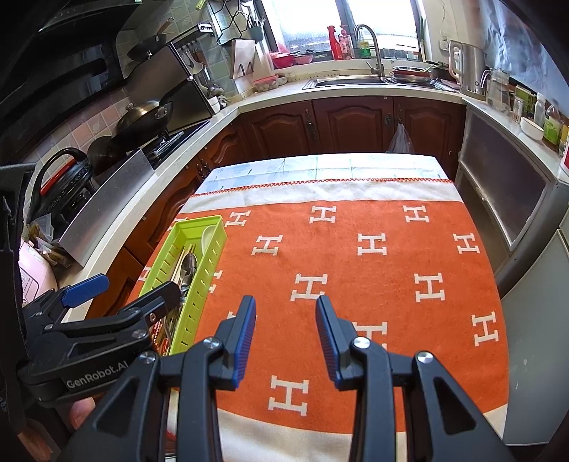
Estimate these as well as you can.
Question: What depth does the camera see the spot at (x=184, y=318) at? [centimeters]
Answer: 26 cm

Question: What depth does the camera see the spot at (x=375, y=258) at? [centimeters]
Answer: 30 cm

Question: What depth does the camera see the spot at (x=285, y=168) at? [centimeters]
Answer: 53 cm

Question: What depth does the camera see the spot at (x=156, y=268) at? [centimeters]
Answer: 35 cm

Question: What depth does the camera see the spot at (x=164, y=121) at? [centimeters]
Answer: 64 cm

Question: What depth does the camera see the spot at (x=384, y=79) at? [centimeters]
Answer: 87 cm

